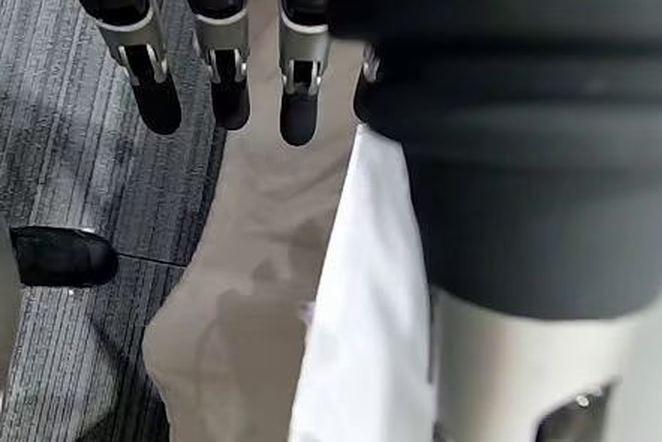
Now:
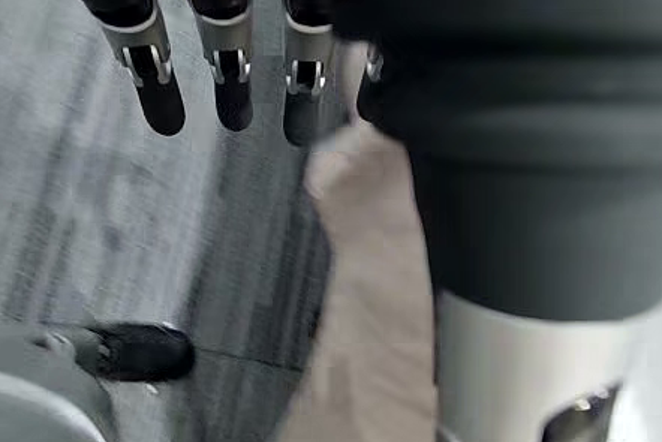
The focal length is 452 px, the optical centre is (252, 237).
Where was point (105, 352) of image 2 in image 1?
[13, 251]
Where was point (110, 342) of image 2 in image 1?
[18, 242]
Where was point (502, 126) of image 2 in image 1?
on the gripper
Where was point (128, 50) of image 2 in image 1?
on the gripper
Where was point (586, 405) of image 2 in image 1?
on the gripper
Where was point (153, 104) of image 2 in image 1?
on the gripper
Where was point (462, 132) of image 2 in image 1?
on the gripper
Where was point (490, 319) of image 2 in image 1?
on the gripper
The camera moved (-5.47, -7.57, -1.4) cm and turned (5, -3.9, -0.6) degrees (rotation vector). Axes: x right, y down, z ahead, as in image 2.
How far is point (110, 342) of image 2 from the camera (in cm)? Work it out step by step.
Same point in image 1: (18, 242)
Lens distortion: small
Corrected for the turn = (18, 242) rotated by (-5, 3.9, 0.6) degrees = (55, 279)
Shift in y = 279 - 342 = -63 px
Pixels from centre = 279 - 237 = 42 px
Depth = (focal length * move down - pixels from centre * move ahead) / shift = (452 * (-7.57) - 42 * (-1.4)) / (-63) = (-3421.64 - (-58.8)) / (-63) = -3362.84 / (-63) = 53.4 cm
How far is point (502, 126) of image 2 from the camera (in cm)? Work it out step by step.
Same point in image 1: it moves with the camera, so can't triangulate
Depth: about 5.1 cm
